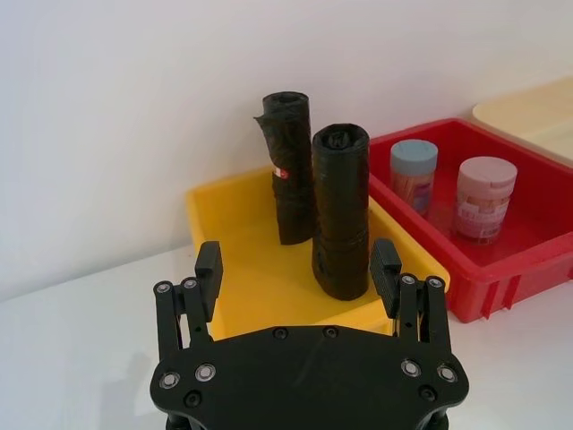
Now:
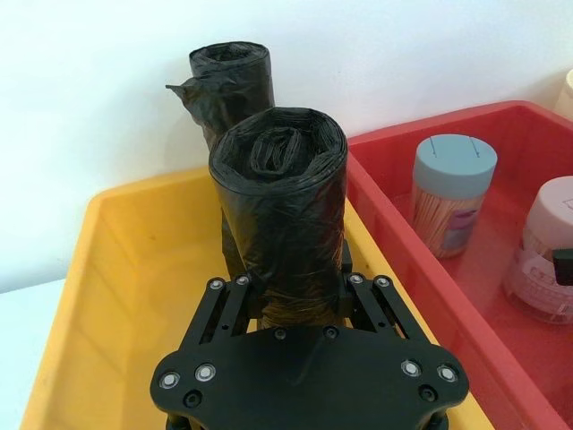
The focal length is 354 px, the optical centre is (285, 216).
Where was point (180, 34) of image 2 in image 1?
[250, 88]
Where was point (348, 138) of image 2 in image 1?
hidden
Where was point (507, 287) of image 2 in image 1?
[452, 228]
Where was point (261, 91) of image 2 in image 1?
[306, 119]
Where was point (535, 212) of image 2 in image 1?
[460, 178]
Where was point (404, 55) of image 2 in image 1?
[378, 93]
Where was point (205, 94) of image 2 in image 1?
[275, 121]
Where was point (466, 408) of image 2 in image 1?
[426, 257]
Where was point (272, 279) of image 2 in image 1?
[335, 198]
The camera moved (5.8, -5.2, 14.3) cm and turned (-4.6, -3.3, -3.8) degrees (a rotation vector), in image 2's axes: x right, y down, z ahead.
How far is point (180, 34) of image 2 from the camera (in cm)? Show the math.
Match in image 1: (250, 88)
Lens distortion: small
With the camera's turn undone = (250, 88) rotated by (4.6, 3.3, 3.8) degrees = (279, 54)
Shift in x = 279 - 180 = 99 px
Pixels from centre = 279 - 285 = -6 px
Depth = (focal length · move right - pixels from centre · move ahead) / shift = (354 · 5.8 - (-6) · 14.3) / 99 = (2053.2 - (-85.8)) / 99 = 2139 / 99 = 21.6 cm
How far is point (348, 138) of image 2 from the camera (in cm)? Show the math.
Match in image 1: hidden, so can't triangulate
Depth ≈ 28.7 cm
